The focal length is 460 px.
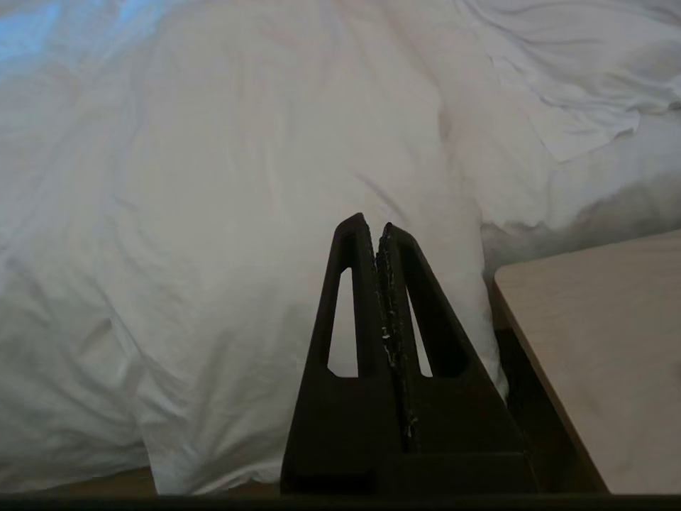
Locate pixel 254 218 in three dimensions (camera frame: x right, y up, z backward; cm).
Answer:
(-9.0, 3.8, -48.6)

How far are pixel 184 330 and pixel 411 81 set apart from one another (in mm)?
384

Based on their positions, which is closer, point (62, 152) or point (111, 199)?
point (111, 199)

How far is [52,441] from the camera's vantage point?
1.923 feet

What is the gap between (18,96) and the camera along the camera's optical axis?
76.7 cm

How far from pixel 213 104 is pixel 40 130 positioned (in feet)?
0.923

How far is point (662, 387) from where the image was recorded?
16.33 inches

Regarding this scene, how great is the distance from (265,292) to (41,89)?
61.4 centimetres

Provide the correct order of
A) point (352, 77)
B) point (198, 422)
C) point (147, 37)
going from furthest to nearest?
point (147, 37)
point (352, 77)
point (198, 422)

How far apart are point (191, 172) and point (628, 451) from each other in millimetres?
507

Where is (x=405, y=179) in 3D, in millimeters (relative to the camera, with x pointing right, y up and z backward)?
(69, 80, -491)

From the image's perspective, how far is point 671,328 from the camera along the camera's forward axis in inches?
17.88

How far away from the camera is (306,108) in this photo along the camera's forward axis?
1.822 ft

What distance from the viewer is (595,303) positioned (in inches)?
19.08

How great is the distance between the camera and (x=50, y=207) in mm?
544

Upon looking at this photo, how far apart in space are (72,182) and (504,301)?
529 millimetres

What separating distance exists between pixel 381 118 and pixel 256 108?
0.165 m

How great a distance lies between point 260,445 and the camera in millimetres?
546

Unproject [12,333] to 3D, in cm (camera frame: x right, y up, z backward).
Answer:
(-37.2, -8.9, -52.2)

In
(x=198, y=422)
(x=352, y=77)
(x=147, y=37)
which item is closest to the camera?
(x=198, y=422)

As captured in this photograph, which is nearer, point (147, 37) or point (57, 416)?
point (57, 416)

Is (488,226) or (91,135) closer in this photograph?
(488,226)

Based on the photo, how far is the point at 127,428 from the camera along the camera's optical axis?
0.580 m
